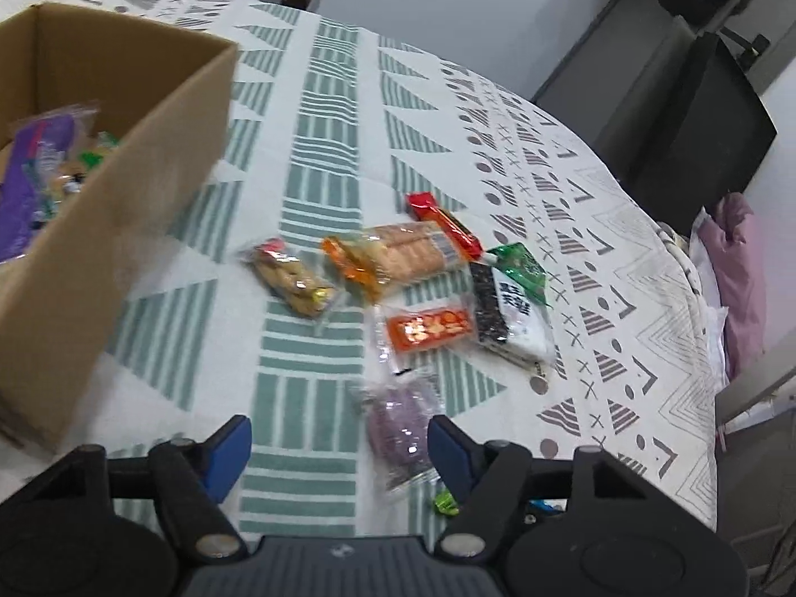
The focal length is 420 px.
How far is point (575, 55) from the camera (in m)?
1.173
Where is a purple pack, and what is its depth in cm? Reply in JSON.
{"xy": [400, 432], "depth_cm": 19.4}
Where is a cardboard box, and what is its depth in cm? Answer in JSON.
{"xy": [133, 263], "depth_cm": 16.8}
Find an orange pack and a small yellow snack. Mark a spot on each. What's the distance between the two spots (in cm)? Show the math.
Orange pack: at (428, 328), depth ≈ 23.0 cm
Small yellow snack: at (290, 277), depth ≈ 22.2 cm
Difference in the image plane ≈ 8.0 cm
Depth difference = 23.0 - 22.2 = 0.8 cm
Total distance = √(difference in the image plane² + depth difference²) = √(8.0² + 0.8²) = 8.0 cm
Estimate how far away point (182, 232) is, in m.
0.227
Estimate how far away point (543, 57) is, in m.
1.242
